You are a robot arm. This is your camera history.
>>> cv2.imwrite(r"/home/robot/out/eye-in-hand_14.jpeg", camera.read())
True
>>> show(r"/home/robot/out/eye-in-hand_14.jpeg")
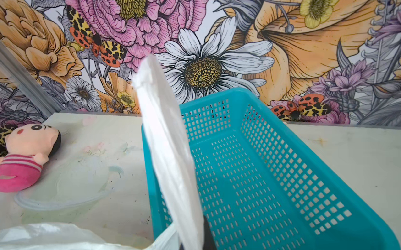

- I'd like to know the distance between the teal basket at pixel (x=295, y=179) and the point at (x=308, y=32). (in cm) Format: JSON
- {"value_cm": 26.9}
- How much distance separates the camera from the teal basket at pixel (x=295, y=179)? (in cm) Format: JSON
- {"value_cm": 28.9}
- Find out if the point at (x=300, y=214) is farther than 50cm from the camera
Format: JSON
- {"value": false}
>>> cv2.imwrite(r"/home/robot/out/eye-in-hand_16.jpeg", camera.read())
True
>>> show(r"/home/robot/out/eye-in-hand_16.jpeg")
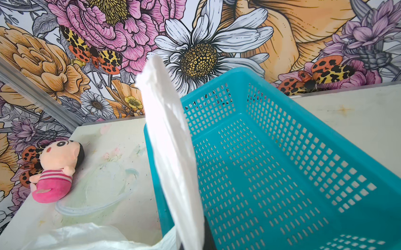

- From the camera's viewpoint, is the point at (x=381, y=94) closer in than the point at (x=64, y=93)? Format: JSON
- {"value": true}
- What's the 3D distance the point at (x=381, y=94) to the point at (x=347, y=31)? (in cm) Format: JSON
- {"value_cm": 14.4}
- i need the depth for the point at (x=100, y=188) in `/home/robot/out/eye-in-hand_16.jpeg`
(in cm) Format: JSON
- {"value_cm": 42.1}
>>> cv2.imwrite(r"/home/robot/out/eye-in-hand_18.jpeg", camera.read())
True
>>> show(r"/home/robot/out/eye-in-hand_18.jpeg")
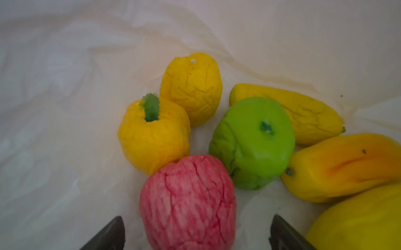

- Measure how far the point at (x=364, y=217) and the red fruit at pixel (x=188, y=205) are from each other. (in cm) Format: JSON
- {"value_cm": 12.1}
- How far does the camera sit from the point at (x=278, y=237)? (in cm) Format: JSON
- {"value_cm": 8.3}
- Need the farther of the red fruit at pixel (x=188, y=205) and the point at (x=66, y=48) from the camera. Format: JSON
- {"value": "point at (x=66, y=48)"}
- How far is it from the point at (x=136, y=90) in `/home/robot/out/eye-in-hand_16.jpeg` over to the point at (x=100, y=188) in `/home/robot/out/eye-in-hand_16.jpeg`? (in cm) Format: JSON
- {"value_cm": 28.8}
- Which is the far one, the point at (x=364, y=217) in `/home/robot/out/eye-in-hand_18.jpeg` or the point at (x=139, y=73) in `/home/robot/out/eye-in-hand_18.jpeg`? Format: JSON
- {"value": "point at (x=139, y=73) in `/home/robot/out/eye-in-hand_18.jpeg`"}
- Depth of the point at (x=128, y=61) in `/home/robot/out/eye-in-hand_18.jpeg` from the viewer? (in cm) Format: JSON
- {"value_cm": 23.2}
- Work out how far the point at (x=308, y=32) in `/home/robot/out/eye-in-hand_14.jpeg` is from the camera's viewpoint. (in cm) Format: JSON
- {"value_cm": 32.9}
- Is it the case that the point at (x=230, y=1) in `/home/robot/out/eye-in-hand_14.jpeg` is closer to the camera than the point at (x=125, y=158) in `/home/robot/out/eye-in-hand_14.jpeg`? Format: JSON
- {"value": true}
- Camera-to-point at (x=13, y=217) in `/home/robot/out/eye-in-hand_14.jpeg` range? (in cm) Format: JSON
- {"value_cm": 34.0}
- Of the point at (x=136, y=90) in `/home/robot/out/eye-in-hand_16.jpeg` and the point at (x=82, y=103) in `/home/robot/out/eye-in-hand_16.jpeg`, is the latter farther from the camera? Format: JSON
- {"value": true}
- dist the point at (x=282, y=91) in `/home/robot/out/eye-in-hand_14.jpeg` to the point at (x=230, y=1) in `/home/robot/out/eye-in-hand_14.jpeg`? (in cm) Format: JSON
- {"value_cm": 23.3}
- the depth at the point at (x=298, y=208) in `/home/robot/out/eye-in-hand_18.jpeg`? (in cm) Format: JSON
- {"value_cm": 14.7}
